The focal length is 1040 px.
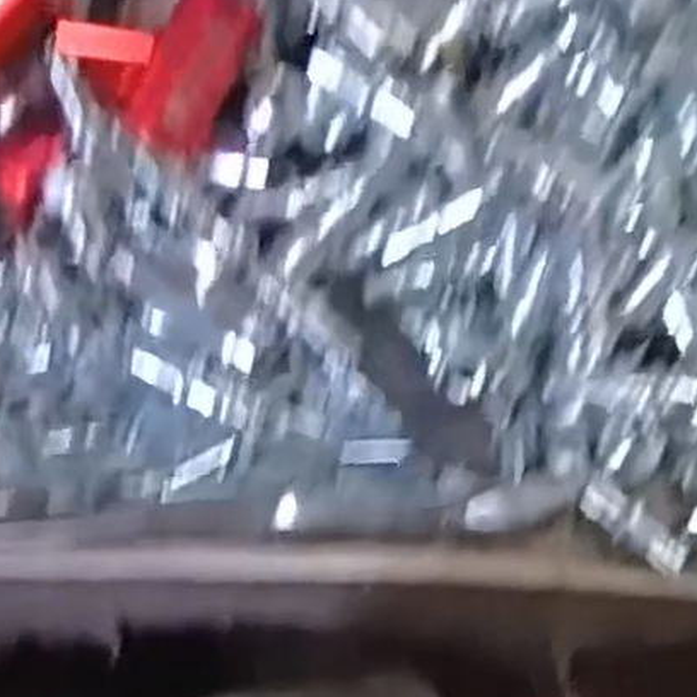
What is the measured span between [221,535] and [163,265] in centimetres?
10.2

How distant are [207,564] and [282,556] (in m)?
0.029

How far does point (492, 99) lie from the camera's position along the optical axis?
1.231 ft

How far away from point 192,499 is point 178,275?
0.083 metres

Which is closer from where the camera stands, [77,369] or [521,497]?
[521,497]

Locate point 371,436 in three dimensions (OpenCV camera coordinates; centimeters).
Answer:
(0.9, 3.4, 39.1)

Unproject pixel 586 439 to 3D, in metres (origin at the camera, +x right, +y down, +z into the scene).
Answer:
(0.085, 0.033, 0.364)

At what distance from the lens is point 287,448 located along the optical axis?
385mm

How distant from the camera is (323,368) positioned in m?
0.397

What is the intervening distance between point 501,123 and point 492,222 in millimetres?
33

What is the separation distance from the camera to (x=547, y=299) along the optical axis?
374 mm

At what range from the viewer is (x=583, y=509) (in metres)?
0.369

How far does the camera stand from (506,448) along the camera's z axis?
382 mm

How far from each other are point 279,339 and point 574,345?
0.108 meters

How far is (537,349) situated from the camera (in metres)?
0.378

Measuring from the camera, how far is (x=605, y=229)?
0.364m

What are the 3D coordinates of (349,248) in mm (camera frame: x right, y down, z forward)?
(1, -35, 390)

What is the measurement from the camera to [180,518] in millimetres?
381

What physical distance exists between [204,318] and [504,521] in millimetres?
134
